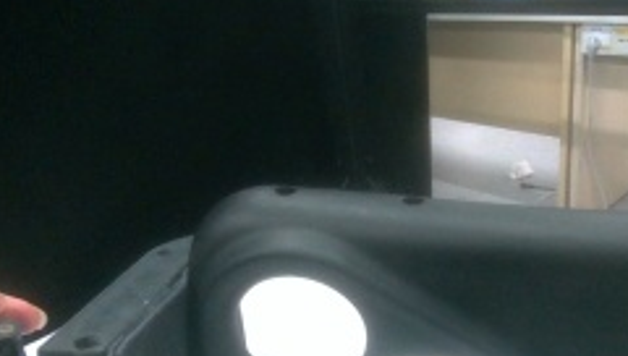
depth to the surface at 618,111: 60in
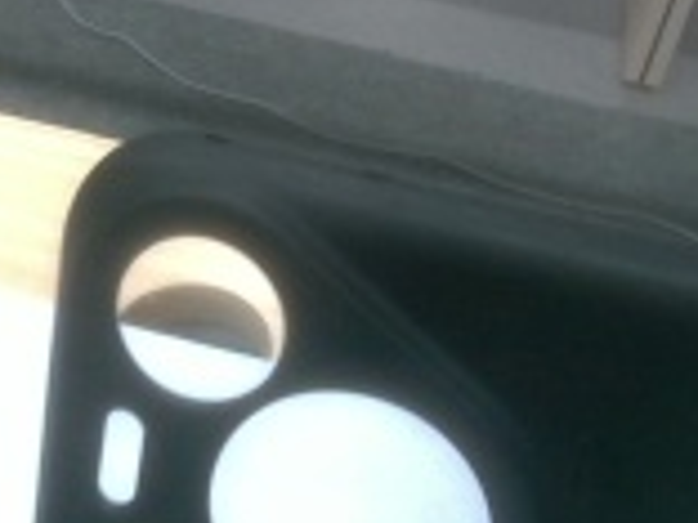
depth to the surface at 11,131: 14in
